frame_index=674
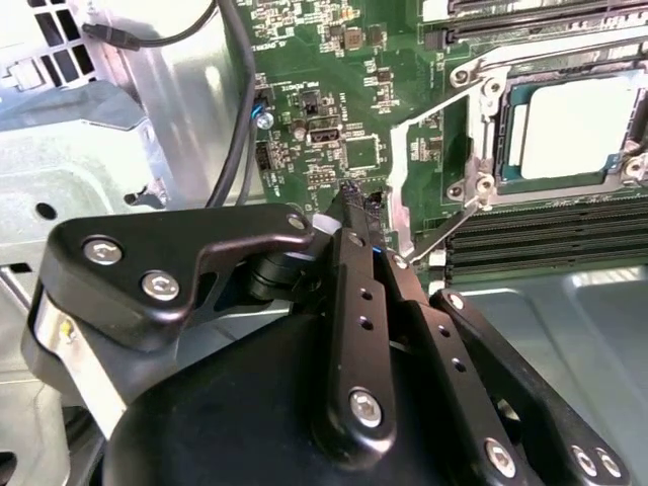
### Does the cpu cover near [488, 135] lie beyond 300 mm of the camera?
No

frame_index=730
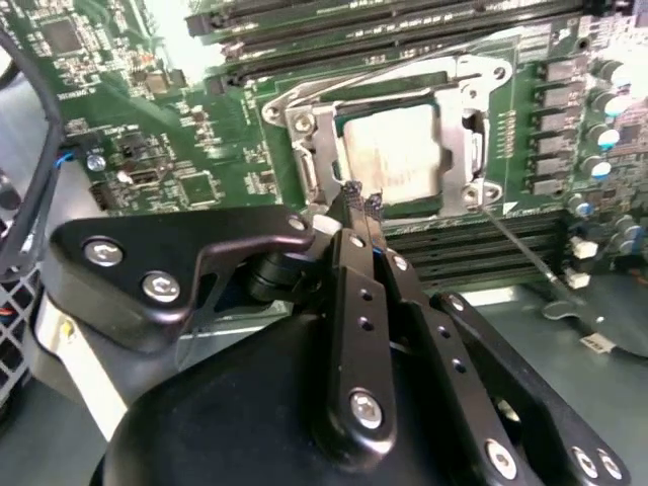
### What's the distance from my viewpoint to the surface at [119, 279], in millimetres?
Estimated at 70 mm.

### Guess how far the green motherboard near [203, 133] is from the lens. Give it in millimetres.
It's 178 mm away.

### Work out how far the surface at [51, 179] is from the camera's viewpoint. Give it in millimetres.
Estimated at 157 mm.

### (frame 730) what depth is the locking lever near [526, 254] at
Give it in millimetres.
210 mm, roughly.

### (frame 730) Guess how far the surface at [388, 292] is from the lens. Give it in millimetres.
That's 110 mm.

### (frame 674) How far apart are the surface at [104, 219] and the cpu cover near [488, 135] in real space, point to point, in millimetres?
It comes to 160 mm.

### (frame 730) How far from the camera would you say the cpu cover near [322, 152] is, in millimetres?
It's roughly 175 mm from the lens.

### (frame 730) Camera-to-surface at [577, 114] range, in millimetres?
About 169 mm.

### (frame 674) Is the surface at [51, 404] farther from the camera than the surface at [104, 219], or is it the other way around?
The surface at [51, 404] is the more distant one.

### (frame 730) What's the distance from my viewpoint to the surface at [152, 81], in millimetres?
That's 164 mm.

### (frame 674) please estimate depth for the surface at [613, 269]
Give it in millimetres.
Looks like 229 mm.

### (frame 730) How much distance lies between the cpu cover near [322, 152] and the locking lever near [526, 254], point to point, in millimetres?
My estimate is 122 mm.

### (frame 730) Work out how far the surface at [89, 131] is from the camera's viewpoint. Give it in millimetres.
It's about 178 mm away.

